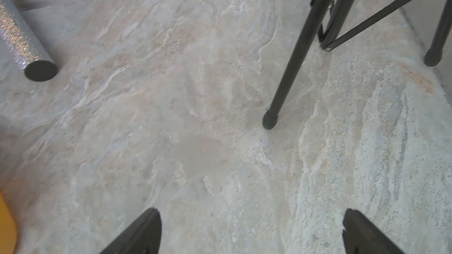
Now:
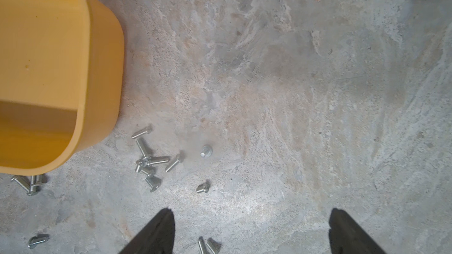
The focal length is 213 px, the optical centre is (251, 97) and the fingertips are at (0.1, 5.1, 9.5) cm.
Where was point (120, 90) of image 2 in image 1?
out of view
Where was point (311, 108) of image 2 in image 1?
[217, 247]
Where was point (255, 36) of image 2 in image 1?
[158, 197]
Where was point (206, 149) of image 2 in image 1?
out of view
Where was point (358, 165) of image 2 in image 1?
out of view
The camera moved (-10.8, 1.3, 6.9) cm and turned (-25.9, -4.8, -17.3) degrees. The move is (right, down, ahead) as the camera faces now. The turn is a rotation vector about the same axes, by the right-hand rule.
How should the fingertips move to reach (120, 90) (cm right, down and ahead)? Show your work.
In image 1: out of view, so can't triangulate
Depth ≈ 23.1 cm
Right of the camera = (x - centre x) * depth / focal length = (120 - 251) * 23.1 / 213 = -14.2 cm
Down from the camera = (y - centre y) * depth / focal length = (90 - 97) * 23.1 / 213 = -0.8 cm
From the fingertips = (right, down, depth) - fingertips = (-14.2, -0.8, 23.1) - (0.1, 5.1, 9.5) = (-14.3, -5.9, 13.6) cm
Between the fingers? no
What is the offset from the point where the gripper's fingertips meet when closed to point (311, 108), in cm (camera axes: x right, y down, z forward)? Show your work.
In image 1: (217, 247)
Lens distortion: small
With the camera's turn undone = (217, 247) rotated by (25.9, 4.8, 17.3) degrees = (217, 121)
Parallax in x = 217 - 311 = -94 px
Pixels from centre = 217 - 251 = -34 px
Depth = (focal length * move right - pixels from centre * move ahead) / parallax = (213 * (-10.8) - (-34) * 6.9) / (-94) = (-2300.4 - (-234.6)) / (-94) = -2065.8 / (-94) = 22.0 cm
Right of the camera = (x - centre x) * depth / focal length = (311 - 251) * 22.0 / 213 = 6.2 cm
Down from the camera = (y - centre y) * depth / focal length = (108 - 97) * 22.0 / 213 = 1.1 cm
From the fingertips = (right, down, depth) - fingertips = (6.2, 1.1, 22.0) - (0.1, 5.1, 9.5) = (6.1, -4.0, 12.5) cm
Between the fingers? no
